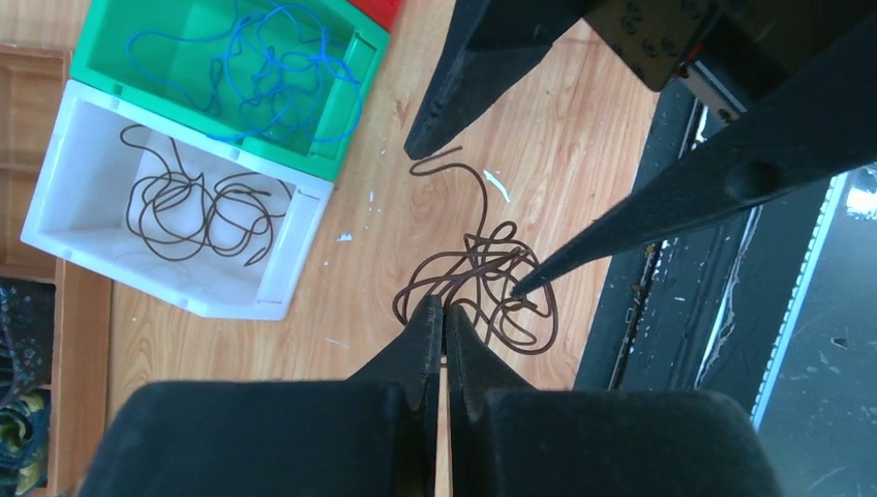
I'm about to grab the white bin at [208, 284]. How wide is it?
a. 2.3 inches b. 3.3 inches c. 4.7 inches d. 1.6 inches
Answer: c. 4.7 inches
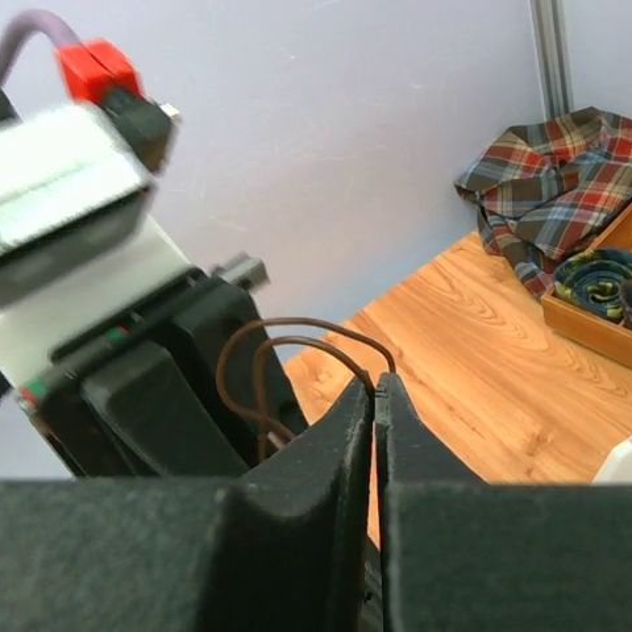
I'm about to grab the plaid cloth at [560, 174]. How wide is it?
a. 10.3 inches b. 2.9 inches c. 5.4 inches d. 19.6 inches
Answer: a. 10.3 inches
